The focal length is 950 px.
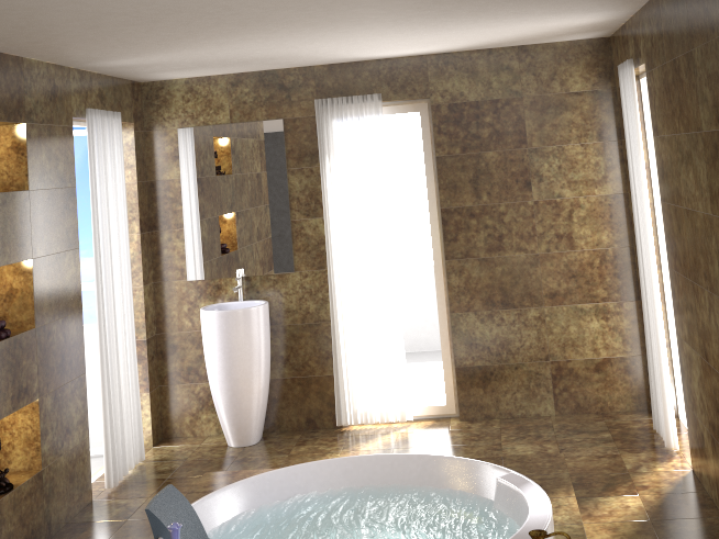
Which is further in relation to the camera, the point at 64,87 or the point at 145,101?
the point at 145,101

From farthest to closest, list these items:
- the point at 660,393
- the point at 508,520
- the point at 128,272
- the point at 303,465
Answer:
the point at 128,272, the point at 660,393, the point at 303,465, the point at 508,520

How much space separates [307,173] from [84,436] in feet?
7.21

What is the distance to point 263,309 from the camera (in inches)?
257

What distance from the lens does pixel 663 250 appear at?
622cm

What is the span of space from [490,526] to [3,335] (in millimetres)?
2491

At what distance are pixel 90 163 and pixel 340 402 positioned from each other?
2.36 m

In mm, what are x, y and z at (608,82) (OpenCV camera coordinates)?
(1702, -1256, 6352)

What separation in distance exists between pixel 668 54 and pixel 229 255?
11.4 ft

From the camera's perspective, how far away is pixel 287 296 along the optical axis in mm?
6807

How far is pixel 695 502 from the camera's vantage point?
4.95m

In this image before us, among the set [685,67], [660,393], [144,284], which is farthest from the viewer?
[144,284]

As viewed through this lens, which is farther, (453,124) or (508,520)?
(453,124)

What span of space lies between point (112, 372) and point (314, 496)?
155 cm

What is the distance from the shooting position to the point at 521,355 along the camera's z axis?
6646mm

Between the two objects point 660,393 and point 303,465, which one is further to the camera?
point 660,393

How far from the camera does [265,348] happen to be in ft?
21.6

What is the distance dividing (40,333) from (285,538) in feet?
5.47

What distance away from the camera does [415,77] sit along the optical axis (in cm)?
651

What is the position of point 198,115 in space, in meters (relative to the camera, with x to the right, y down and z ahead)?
(-1.15, -1.09, 6.74)

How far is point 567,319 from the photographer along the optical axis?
658 cm

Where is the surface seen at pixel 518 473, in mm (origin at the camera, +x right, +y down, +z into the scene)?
(776, 968, 4941)

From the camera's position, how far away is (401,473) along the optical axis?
538 centimetres
